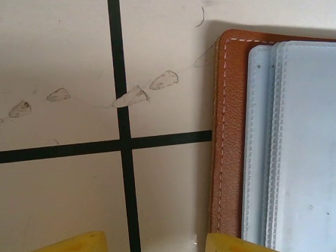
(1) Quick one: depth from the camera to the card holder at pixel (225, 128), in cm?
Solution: about 10.6 centimetres
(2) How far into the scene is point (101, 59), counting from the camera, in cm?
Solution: about 10.0 centimetres
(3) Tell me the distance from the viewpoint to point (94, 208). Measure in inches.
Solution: about 4.1 inches
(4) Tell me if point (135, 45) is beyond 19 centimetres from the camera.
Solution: nope
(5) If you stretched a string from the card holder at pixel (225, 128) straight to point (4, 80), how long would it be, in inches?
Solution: about 3.0 inches
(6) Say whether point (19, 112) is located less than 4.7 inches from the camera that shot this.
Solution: yep
